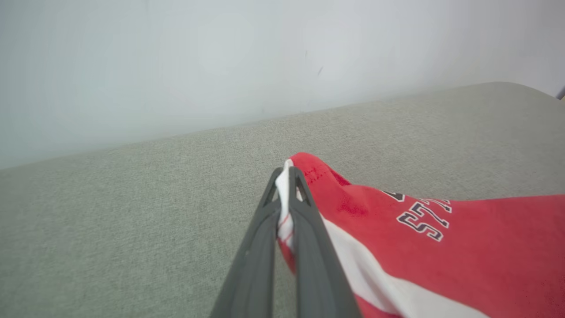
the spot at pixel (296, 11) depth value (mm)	349
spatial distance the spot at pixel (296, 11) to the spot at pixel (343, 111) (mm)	188
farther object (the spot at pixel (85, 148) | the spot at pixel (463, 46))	spot at pixel (463, 46)
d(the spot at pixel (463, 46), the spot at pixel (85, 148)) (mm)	848
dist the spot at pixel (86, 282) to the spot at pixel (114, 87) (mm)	320
